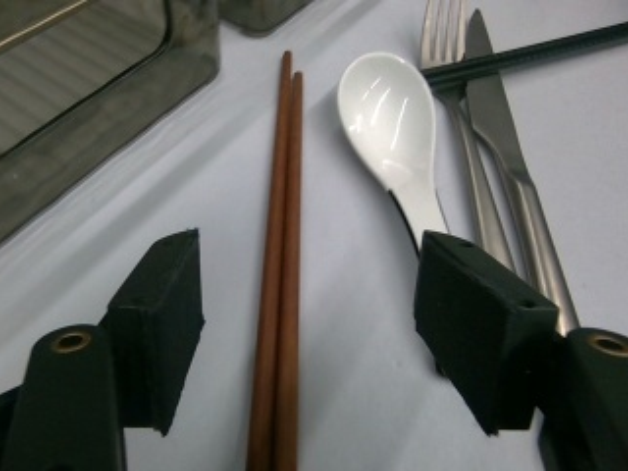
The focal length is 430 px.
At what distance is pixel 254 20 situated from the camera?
214 millimetres

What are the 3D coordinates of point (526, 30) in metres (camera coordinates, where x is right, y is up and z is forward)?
(0.121, 0.118, 0.256)

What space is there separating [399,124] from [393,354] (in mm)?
94

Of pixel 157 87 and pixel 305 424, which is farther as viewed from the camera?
pixel 157 87

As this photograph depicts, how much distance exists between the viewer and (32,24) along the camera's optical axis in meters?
0.109

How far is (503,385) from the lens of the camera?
7.4 centimetres

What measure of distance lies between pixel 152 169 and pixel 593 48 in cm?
24.5

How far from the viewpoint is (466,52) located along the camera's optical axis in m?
0.226

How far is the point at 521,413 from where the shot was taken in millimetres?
76

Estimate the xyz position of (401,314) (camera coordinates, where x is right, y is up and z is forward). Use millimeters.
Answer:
(30, -27, 150)

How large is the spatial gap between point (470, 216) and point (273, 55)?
0.124 metres

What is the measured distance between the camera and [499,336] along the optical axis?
7.3 centimetres

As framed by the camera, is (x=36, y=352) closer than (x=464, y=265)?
Yes

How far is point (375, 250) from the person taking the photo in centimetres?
16.3

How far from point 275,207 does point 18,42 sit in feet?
0.313

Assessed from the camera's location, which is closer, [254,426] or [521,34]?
[254,426]

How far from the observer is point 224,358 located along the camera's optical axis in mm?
133
